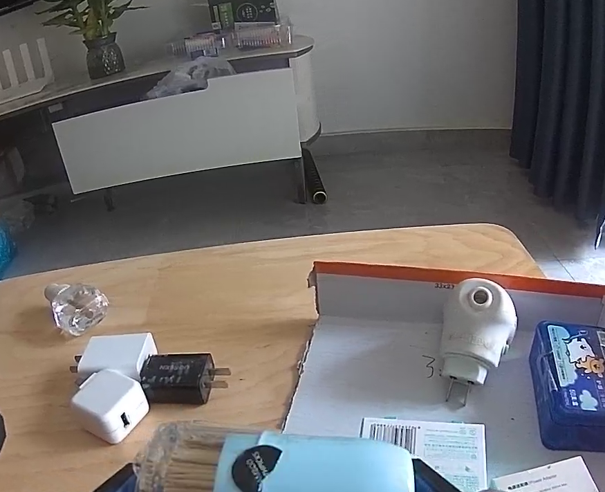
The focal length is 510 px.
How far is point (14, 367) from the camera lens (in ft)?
1.270

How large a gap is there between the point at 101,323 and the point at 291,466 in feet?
1.200

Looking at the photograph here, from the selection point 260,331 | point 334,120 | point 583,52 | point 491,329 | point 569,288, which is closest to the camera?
point 491,329

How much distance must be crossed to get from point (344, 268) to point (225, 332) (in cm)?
10.8

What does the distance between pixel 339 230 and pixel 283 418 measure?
100.2cm

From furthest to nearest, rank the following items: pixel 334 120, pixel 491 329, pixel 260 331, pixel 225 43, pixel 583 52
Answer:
pixel 334 120 > pixel 225 43 > pixel 583 52 > pixel 260 331 > pixel 491 329

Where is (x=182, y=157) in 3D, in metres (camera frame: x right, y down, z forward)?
(-0.287, -0.223, 1.236)

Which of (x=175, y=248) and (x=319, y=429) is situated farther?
(x=175, y=248)

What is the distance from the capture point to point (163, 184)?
1.664m

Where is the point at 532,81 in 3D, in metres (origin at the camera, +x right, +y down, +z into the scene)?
(0.676, -0.515, 1.384)

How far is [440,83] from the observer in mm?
1624

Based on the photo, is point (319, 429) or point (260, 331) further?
point (260, 331)

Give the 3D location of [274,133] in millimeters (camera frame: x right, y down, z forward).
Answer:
(-63, -272, 1223)

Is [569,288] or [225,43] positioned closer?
[569,288]

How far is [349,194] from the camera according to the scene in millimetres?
1475

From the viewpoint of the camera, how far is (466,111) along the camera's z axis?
167.6cm

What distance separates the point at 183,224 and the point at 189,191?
0.207 m

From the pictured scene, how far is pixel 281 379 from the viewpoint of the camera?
1.141 ft

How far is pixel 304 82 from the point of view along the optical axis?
4.183 feet

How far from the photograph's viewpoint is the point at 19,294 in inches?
19.29

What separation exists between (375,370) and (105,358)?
7.53 inches

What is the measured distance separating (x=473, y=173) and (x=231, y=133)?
2.520ft

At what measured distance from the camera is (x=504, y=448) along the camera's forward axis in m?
0.276
